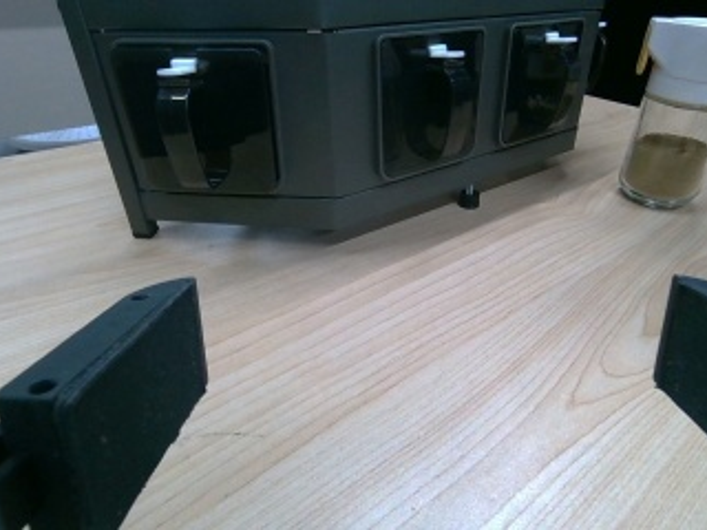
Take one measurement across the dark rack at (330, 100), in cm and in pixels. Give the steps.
Actual span ≈ 35.3 cm
Opposite edges: (96, 119), (577, 119)
Apparent span = 577 - 96 = 481 px
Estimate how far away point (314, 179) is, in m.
0.278
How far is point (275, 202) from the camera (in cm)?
28.9
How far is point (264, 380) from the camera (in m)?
0.216
